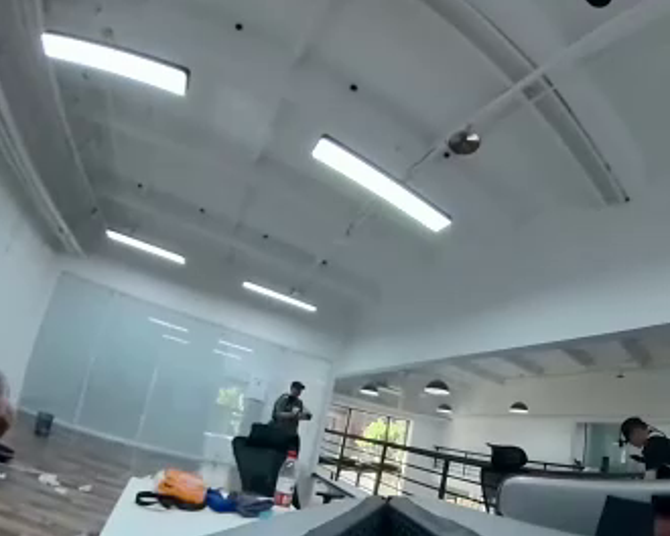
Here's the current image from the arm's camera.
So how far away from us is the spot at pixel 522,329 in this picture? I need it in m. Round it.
2.66 m
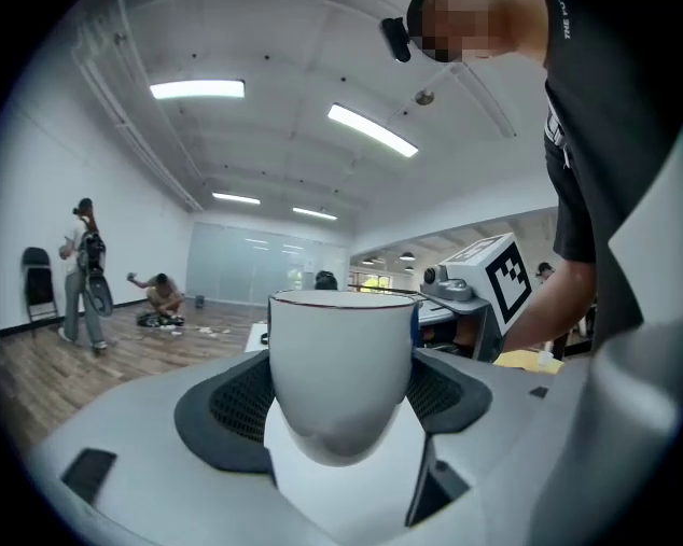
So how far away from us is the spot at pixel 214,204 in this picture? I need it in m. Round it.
4.19 m
